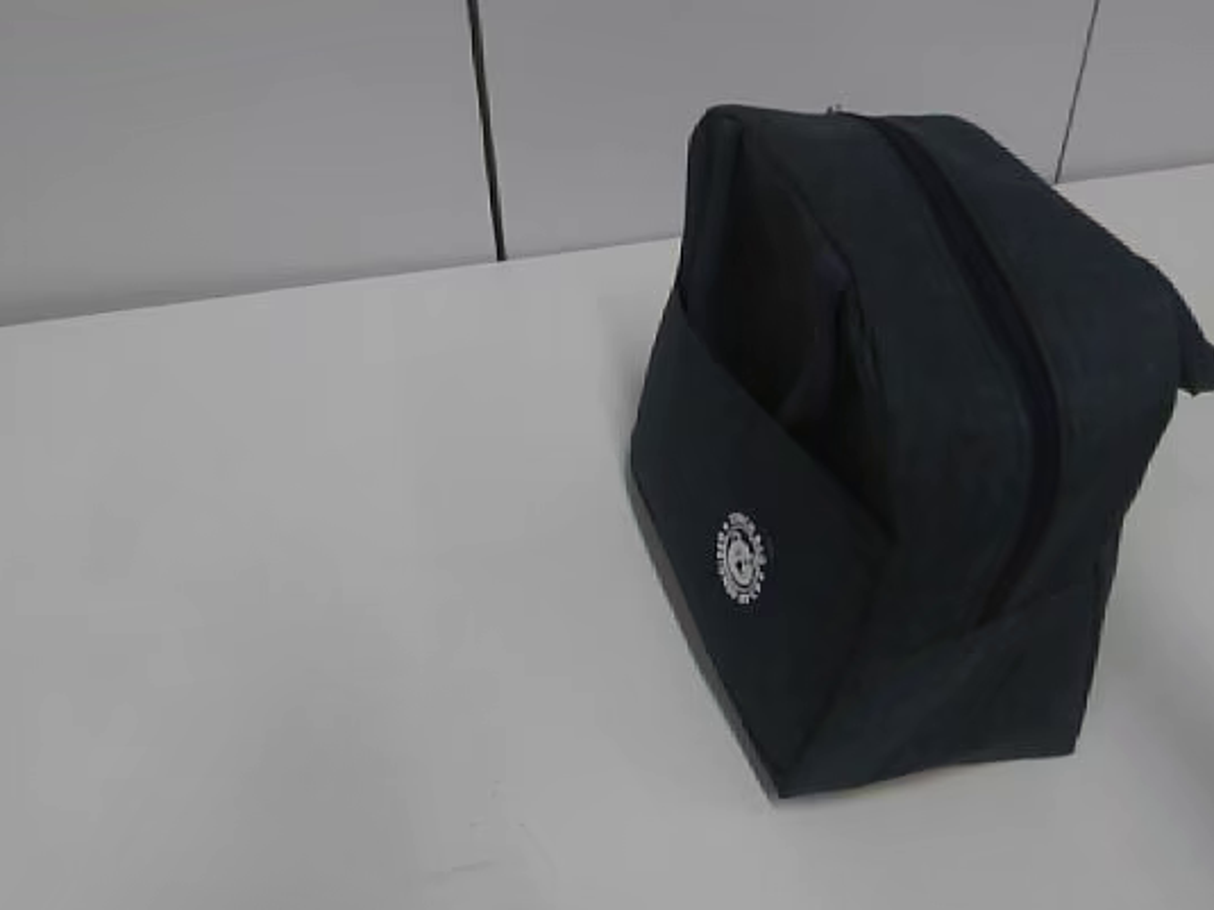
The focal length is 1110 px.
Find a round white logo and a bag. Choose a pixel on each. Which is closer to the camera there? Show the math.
Round white logo: pixel (738, 545), depth ~ 38.8 cm
Bag: pixel (913, 375), depth ~ 30.9 cm
Depths: 30.9 < 38.8
Closer to the camera: bag
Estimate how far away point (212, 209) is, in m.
0.629
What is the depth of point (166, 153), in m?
0.603
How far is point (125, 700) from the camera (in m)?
0.429
